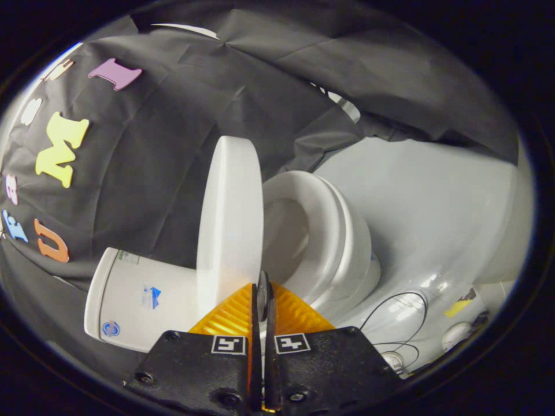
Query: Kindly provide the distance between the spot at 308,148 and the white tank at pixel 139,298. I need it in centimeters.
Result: 90.2
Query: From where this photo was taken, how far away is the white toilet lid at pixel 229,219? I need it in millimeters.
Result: 128
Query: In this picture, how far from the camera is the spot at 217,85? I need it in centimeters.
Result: 56.8
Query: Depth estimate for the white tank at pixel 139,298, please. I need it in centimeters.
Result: 30.4
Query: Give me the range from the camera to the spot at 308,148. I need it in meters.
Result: 0.815
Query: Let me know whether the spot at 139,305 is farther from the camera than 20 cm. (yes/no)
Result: yes
